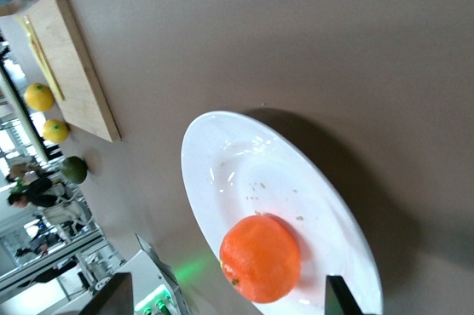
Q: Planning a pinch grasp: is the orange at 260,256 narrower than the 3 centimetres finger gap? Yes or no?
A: No
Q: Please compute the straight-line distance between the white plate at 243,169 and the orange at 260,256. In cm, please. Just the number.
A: 7.6
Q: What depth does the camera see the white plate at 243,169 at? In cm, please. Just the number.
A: 29.1
